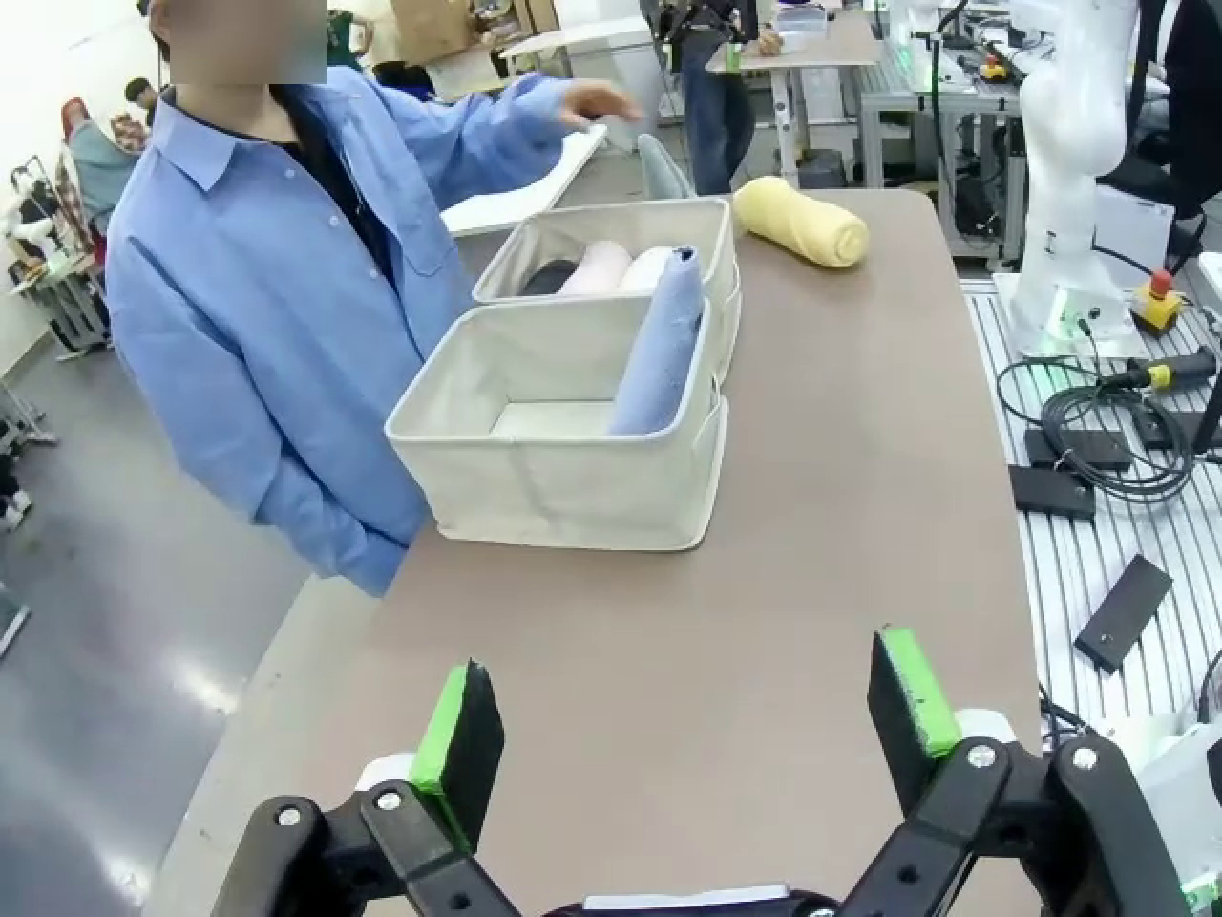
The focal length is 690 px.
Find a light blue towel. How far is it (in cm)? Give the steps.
Location: (659, 362)
Edges: (638, 337), (692, 355)
Span in pixels = sqrt((692 - 638)**2 + (355 - 337)**2) = 57 px
True span ~ 5.4 cm
Depth = focal length * true span / span in pixels = 690 * 5.4 / 57 = 65.4 cm
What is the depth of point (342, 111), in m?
0.636
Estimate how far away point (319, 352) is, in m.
0.635
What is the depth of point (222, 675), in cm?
180.8
